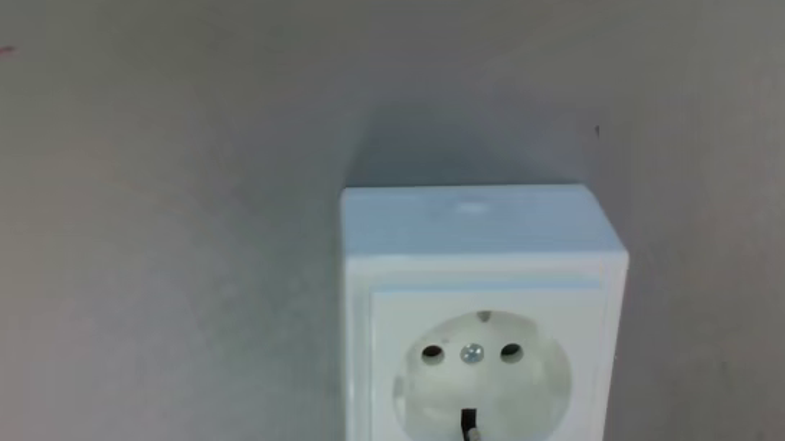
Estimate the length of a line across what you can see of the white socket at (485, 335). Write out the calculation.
Real size ≈ 6.0 cm
Edges: (344, 339), (615, 333)
Size in the image = √((615 − 344)² + (339 − 333)²) = 271 px
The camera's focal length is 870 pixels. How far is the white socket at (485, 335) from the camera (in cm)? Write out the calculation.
Depth = focal length × real size ÷ size in the image = 870 × 6.0 ÷ 271 = 19.3 cm
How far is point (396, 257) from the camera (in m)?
0.185
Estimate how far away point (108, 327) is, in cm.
24.1
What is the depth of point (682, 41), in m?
0.212
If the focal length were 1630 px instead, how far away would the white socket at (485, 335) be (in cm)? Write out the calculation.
Depth = focal length × real size ÷ size in the image = 1630 × 6.0 ÷ 271 = 36.1 cm
